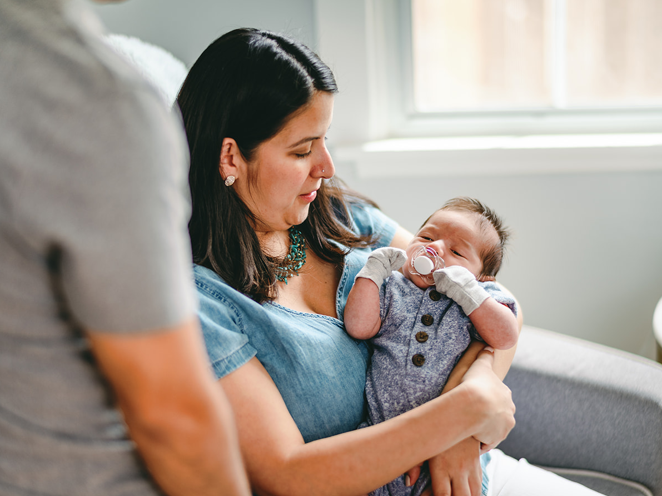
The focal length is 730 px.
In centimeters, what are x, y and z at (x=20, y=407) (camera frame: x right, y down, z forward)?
(-29, 15, 67)

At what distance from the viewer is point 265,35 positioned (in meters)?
1.20

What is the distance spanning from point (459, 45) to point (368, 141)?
0.38m

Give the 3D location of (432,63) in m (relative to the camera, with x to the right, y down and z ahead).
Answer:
(0.29, -0.52, 2.04)

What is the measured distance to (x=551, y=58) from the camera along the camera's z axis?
1987 millimetres

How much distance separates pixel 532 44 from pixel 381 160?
1.75ft

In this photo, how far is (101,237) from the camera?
1.91 feet

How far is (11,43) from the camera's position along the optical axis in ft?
1.93

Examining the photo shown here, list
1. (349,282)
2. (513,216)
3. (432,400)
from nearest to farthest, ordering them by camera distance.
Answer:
1. (432,400)
2. (349,282)
3. (513,216)

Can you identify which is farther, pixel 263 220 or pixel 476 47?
pixel 476 47

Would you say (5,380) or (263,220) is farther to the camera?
(263,220)

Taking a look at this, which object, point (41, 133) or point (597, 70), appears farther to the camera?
point (597, 70)

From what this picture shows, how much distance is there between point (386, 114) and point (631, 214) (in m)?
0.71

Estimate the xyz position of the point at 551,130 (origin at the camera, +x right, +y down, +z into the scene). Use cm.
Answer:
(61, -32, 199)

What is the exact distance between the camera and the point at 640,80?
1.97 metres

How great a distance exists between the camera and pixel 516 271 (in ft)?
6.55

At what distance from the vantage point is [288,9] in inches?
74.1

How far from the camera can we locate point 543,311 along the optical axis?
2.03 meters

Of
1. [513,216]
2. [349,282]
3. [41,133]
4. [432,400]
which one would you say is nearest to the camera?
[41,133]

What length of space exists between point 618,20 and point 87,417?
1.76m

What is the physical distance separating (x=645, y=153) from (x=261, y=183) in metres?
1.11

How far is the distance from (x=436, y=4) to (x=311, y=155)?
95 centimetres

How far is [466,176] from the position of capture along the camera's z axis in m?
1.94
